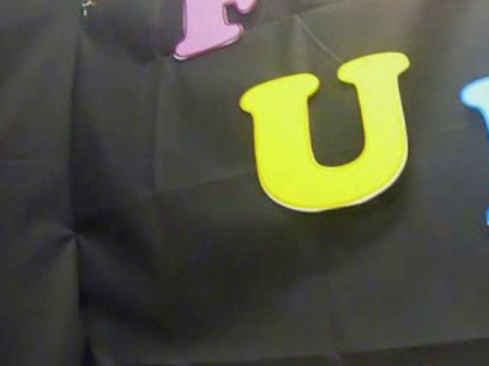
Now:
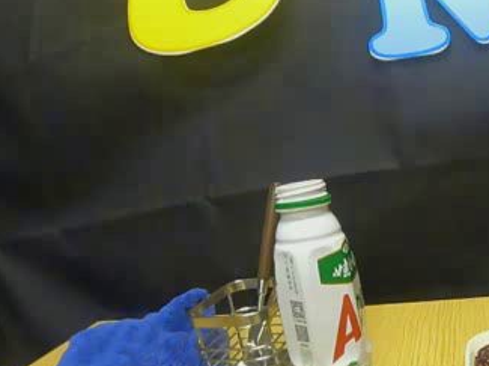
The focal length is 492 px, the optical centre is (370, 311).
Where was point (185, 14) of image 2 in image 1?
[315, 168]
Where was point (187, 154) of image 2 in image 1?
[320, 306]
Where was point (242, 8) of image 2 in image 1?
[370, 169]
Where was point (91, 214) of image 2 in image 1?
[222, 350]
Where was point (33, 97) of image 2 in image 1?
[161, 230]
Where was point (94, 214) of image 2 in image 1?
[225, 350]
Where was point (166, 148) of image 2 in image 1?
[300, 298]
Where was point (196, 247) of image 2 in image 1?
out of view
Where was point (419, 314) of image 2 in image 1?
out of view
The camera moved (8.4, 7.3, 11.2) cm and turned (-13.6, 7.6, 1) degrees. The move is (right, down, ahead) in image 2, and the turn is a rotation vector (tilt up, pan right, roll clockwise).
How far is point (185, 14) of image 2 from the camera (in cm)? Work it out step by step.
Same point in image 1: (315, 168)
Lens distortion: too large to triangulate
Depth: about 59.3 cm
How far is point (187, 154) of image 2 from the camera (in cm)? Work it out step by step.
Same point in image 1: (320, 306)
Lens distortion: too large to triangulate
Depth: about 68.0 cm
